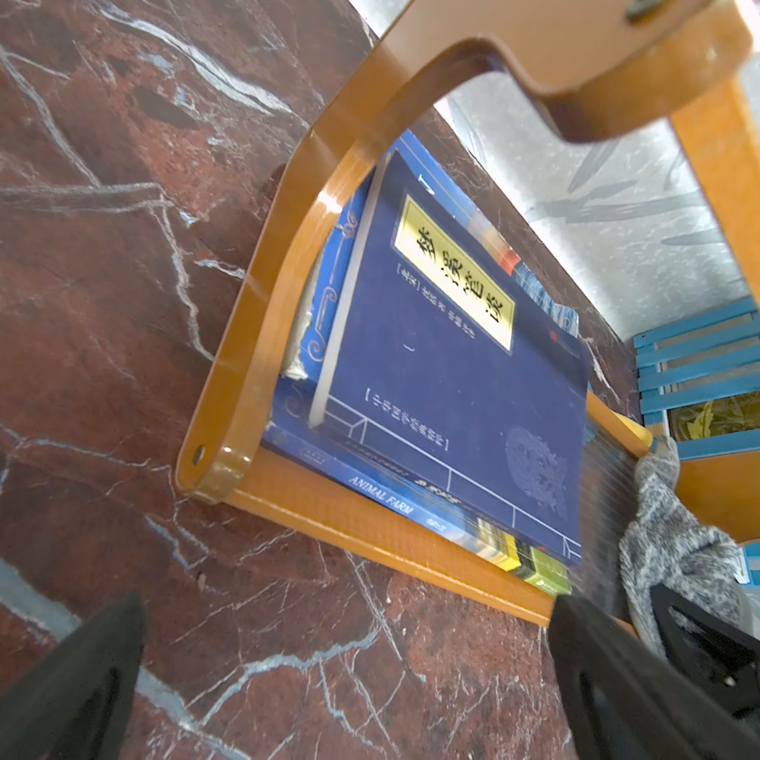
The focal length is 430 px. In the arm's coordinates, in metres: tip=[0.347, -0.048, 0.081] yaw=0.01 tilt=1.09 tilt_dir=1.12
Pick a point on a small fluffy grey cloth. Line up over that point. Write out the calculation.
Small fluffy grey cloth: at (676, 552)
Going straight down, the gripper lands at: (209, 611)
Error right in the picture: about 0.400 m
Error up in the picture: about 0.037 m
Picture right, in the arm's axes = (cos(yaw), sin(yaw)) = (cos(0.01), sin(0.01)) = (1.000, 0.010)
Picture up, in the arm's axes = (-sin(yaw), cos(yaw)) = (-0.010, 1.000)
Move = error right * picture right + error up * picture up = 0.400 * (1.000, 0.010) + 0.037 * (-0.010, 1.000) = (0.400, 0.041) m
Goal = tip + move = (0.347, -0.048) + (0.400, 0.041) = (0.747, -0.007) m
Length of the move = sqrt(0.400^2 + 0.041^2) = 0.402 m
Lined up before the move (within 0.02 m)? 0.402 >= 0.02, so no
